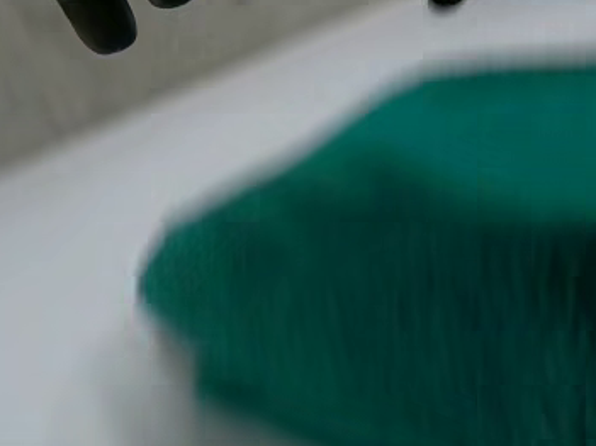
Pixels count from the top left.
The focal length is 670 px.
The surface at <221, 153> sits 43.1 cm from the camera.
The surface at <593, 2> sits 43.4 cm from the camera.
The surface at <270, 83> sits 56.2 cm from the camera.
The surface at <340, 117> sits 40.4 cm from the camera.
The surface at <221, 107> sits 54.7 cm from the camera.
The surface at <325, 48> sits 61.8 cm from the camera.
